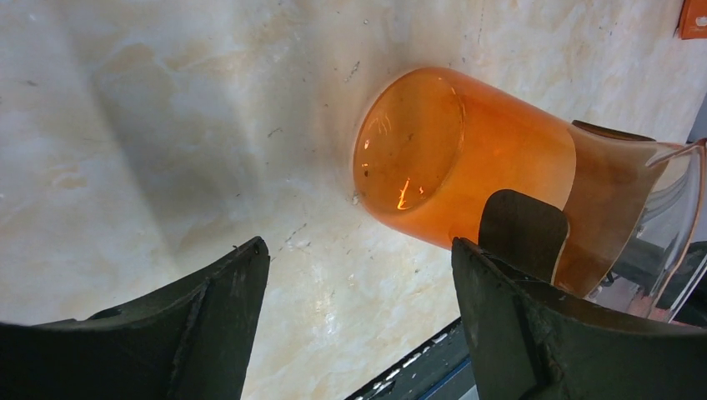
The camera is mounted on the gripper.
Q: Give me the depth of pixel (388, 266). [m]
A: It's 0.234 m away.
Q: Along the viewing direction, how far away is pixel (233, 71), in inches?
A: That's 5.3 in.
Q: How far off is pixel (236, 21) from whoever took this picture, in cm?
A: I'd estimate 12.7 cm.
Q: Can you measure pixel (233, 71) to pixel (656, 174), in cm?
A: Looks like 15.5 cm.
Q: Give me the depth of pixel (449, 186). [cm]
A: 14.9 cm.
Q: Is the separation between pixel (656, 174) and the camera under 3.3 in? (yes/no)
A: No.
